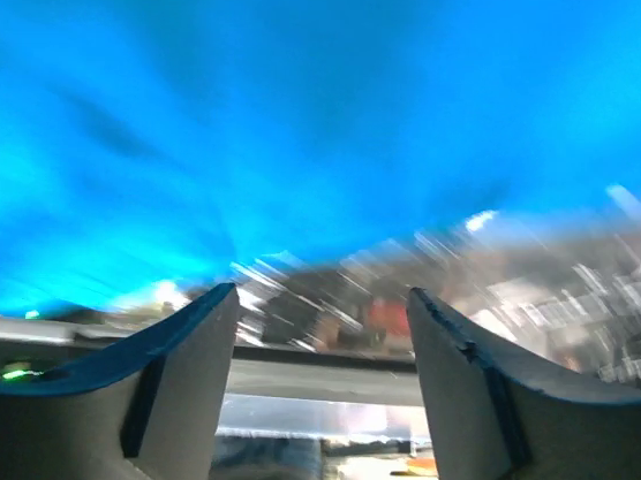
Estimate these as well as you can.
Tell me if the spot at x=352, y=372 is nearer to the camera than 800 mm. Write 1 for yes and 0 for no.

1

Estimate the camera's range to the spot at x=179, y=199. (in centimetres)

14.1 cm

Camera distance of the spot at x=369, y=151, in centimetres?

11.8 cm

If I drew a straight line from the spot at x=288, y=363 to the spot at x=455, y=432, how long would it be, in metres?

0.249 m

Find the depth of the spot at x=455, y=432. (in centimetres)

9.2 cm

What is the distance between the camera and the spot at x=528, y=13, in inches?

3.2 in

